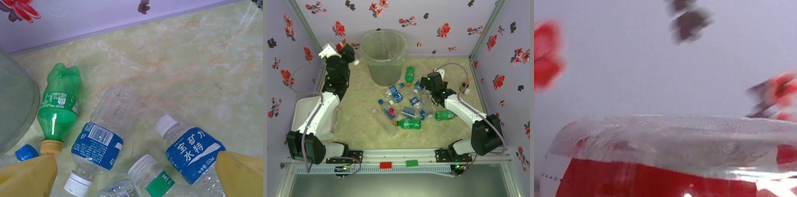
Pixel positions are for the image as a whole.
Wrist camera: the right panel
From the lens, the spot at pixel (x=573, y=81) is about 17.9 in away.
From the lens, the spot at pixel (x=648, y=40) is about 17.0 in away.
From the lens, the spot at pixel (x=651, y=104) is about 17.9 in away.
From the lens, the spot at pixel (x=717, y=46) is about 16.8 in away.
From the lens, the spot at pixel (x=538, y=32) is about 17.3 in away.
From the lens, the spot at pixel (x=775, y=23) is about 16.2 in away.
